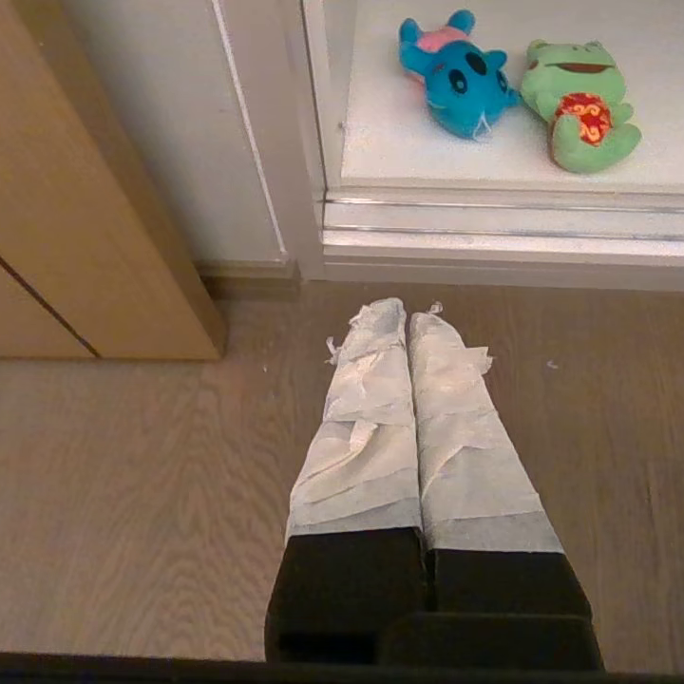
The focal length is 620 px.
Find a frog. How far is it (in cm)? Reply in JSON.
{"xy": [571, 88], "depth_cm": 76.0}
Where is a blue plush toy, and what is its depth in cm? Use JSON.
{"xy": [469, 93], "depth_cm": 76.5}
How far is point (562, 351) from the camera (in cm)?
78.6
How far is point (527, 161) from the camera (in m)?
0.811
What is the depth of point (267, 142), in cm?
60.3
